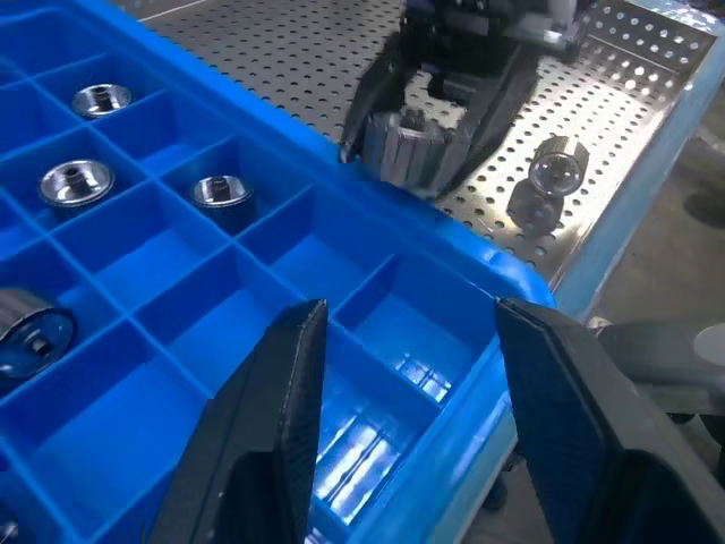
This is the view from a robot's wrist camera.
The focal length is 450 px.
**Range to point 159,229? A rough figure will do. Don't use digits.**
Nine inches

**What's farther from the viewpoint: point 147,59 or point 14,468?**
Point 147,59

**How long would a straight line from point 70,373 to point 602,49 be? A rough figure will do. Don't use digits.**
Twenty-two inches

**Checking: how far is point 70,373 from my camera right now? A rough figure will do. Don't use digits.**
Six inches

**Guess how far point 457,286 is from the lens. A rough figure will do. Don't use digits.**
Eight inches

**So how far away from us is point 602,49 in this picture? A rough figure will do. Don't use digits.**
Nineteen inches

